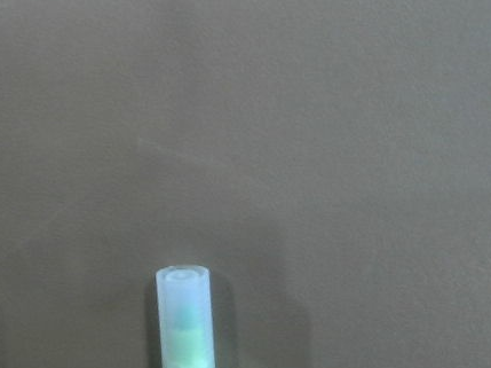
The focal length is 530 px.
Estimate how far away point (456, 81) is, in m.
0.162
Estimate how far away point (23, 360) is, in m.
0.165
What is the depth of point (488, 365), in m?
0.164
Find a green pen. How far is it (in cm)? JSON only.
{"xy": [182, 284], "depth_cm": 15.3}
